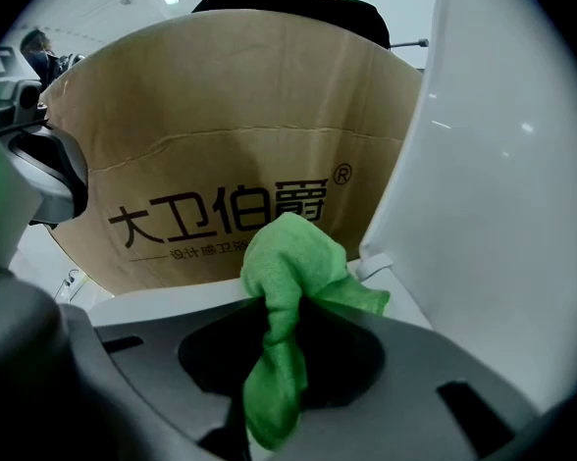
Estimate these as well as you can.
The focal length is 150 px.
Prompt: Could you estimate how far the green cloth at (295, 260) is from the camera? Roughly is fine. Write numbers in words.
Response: Ten centimetres.

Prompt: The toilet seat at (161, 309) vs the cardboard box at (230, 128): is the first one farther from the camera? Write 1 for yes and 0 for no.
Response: 0

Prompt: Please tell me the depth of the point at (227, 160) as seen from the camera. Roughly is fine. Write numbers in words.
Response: Fifteen centimetres.

